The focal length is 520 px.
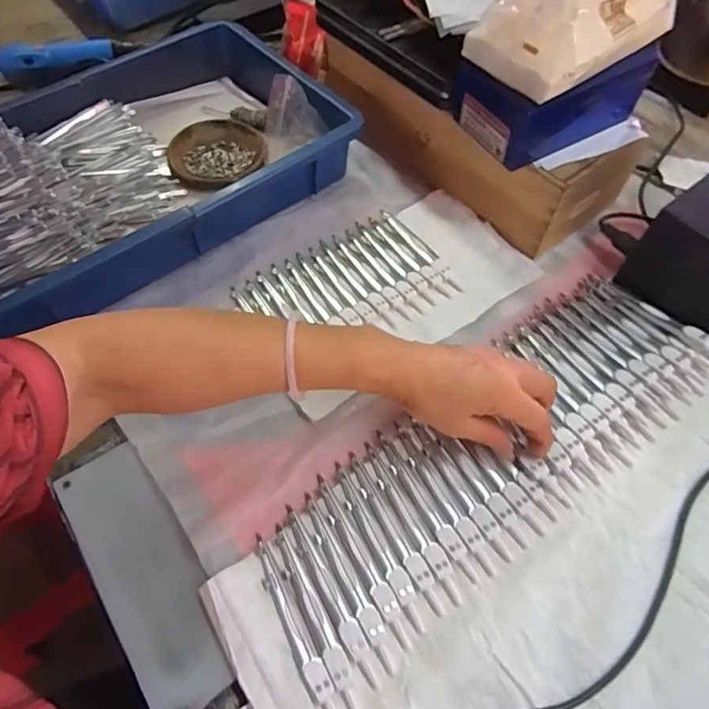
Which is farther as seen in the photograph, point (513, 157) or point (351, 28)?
point (351, 28)

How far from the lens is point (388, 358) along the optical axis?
36.0cm

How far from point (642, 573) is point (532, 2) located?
41.8cm

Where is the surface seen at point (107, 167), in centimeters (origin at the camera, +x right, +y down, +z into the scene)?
(-28.7, -21.6, 58.0)

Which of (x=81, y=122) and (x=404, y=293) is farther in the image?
(x=81, y=122)

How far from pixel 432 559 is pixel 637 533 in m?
0.154

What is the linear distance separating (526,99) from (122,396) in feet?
1.250

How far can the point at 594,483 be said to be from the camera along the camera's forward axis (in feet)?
1.405

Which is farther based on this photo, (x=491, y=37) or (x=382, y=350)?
(x=491, y=37)

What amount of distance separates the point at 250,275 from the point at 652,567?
0.418m

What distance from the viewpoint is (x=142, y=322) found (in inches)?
12.89

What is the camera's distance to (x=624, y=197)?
59.2 cm

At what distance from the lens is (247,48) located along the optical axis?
25.96 inches

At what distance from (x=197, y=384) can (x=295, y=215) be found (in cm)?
28.7

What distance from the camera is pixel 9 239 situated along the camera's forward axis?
0.504m

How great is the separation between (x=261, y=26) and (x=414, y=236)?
45.2 cm

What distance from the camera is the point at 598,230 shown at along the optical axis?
0.567 m

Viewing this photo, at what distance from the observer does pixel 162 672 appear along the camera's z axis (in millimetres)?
348

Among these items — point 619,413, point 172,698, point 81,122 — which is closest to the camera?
point 172,698

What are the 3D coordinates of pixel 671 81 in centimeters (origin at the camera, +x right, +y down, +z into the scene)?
(44.1, -38.3, 76.3)

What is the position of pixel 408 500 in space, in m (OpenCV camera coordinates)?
(0.041, 0.114, 0.417)

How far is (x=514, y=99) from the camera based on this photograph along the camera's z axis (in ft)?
1.443

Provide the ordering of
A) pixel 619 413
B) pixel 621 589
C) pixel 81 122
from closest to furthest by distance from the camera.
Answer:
pixel 621 589 → pixel 619 413 → pixel 81 122
